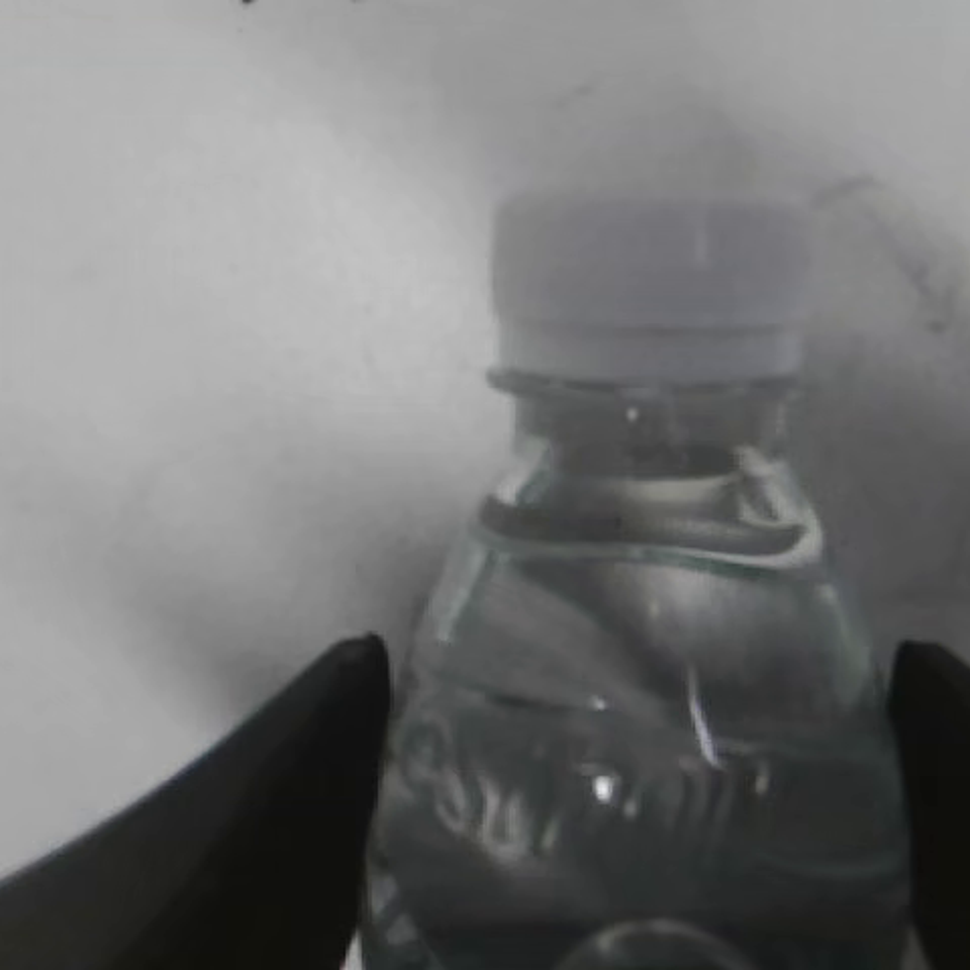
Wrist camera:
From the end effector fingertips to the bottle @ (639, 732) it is 20 mm.
